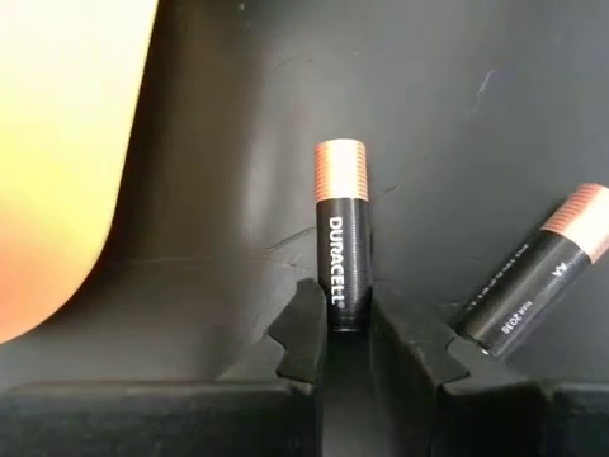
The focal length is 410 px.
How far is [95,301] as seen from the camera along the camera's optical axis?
129 millimetres

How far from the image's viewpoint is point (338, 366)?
0.11 metres

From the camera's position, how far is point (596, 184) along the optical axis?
0.11 m

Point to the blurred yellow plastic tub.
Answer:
[6, 165]

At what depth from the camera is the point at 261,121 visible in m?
0.13

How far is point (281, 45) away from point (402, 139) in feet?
0.17

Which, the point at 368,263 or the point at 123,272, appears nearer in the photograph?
the point at 368,263

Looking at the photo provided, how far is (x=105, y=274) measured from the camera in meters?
0.13

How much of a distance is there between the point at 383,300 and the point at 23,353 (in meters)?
0.12

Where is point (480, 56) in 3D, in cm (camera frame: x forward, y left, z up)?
(12.4, -5.3, 5.2)

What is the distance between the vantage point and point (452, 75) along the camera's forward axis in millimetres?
125

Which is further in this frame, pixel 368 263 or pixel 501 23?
pixel 501 23

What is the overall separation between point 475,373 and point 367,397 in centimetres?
5.6

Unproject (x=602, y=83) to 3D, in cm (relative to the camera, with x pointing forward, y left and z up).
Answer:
(11.8, -8.6, 4.2)

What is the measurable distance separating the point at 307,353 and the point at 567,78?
4.46 inches

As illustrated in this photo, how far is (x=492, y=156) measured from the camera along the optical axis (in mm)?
119

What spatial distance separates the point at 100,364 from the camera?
12.5 centimetres
